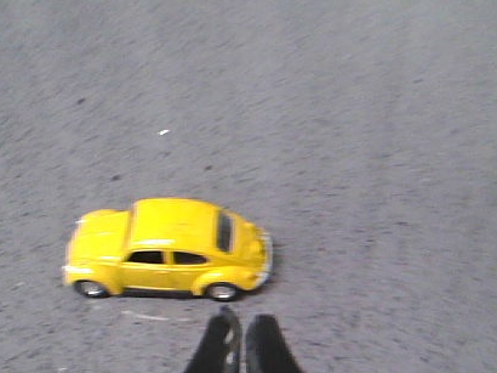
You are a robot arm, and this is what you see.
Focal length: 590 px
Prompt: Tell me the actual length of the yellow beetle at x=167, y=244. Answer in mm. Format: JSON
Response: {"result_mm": 109}

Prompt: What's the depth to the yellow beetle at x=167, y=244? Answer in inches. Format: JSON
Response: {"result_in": 11.6}

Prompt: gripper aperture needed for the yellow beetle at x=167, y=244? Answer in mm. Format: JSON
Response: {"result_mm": 49}

